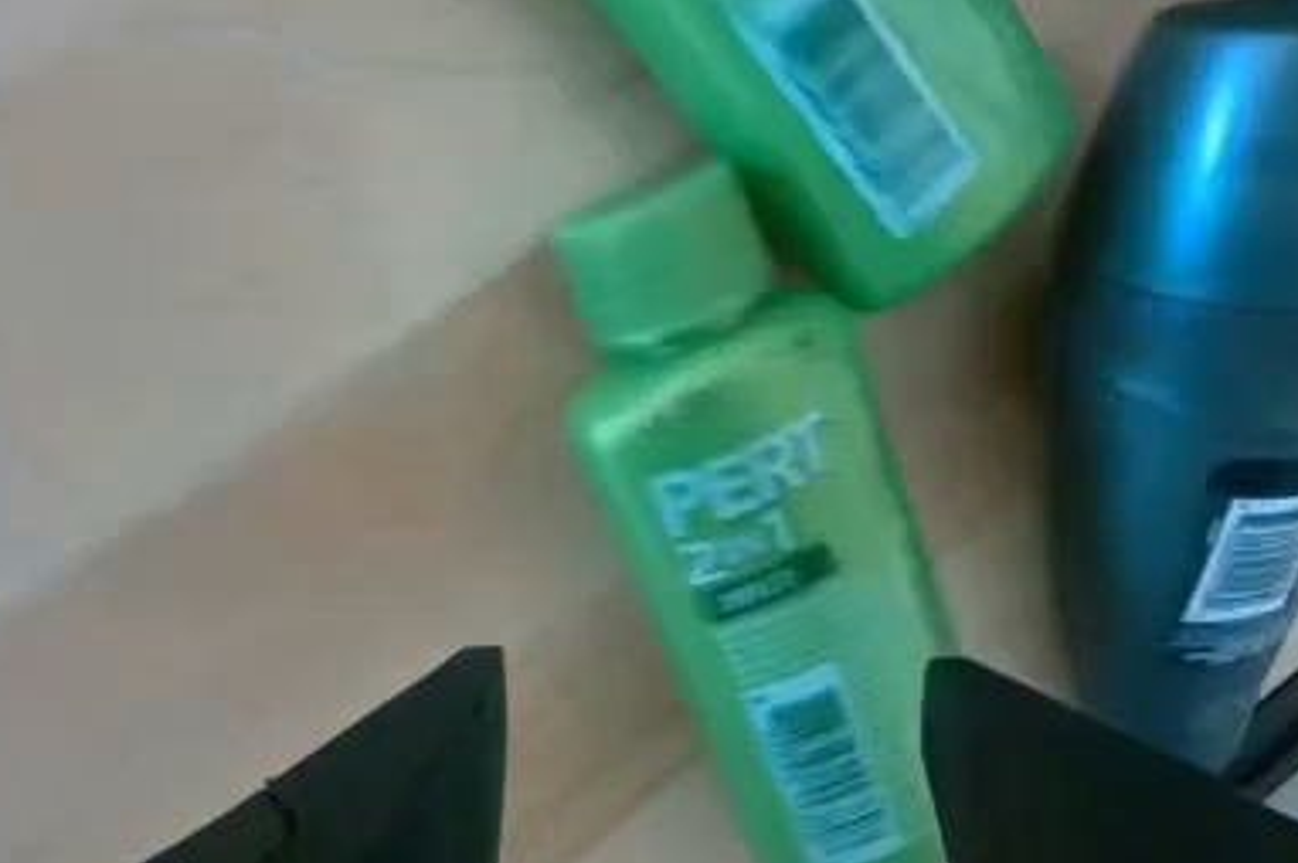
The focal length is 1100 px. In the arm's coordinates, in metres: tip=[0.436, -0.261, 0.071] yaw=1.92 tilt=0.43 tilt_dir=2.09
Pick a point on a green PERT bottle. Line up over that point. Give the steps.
Green PERT bottle: at (745, 613)
Spot straight below the gripper: (549, 561)
Error right in the picture ≈ 0.015 m
Error up in the picture ≈ -0.001 m
Picture right, in the arm's axes = (cos(yaw), sin(yaw)) = (cos(1.92), sin(1.92)) = (-0.342, 0.940)
Picture up, in the arm's axes = (-sin(yaw), cos(yaw)) = (-0.940, -0.342)
Move = error right * picture right + error up * picture up = 0.015 * (-0.342, 0.940) + (-0.001) * (-0.940, -0.342) = (-0.004, 0.014) m
Goal = tip + move = (0.436, -0.261) + (-0.004, 0.014) = (0.432, -0.247) m
Distance to move = sqrt((-0.004)^2 + 0.014^2) = 0.015 m
Lined up to begin with (within 0.02 m)? 0.015 < 0.02, so yes
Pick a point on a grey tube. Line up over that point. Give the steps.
Grey tube: at (1238, 331)
Spot straight below the gripper: (549, 561)
Error right in the picture ≈ 0.072 m
Error up in the picture ≈ 0.031 m
Picture right, in the arm's axes = (cos(yaw), sin(yaw)) = (cos(1.92), sin(1.92)) = (-0.342, 0.940)
Picture up, in the arm's axes = (-sin(yaw), cos(yaw)) = (-0.940, -0.342)
Move = error right * picture right + error up * picture up = 0.072 * (-0.342, 0.940) + 0.031 * (-0.940, -0.342) = (-0.054, 0.057) m
Goal = tip + move = (0.436, -0.261) + (-0.054, 0.057) = (0.382, -0.204) m
Distance to move = sqrt((-0.054)^2 + 0.057^2) = 0.079 m
Lined up to begin with (within 0.02 m)? 0.079 >= 0.02, so no
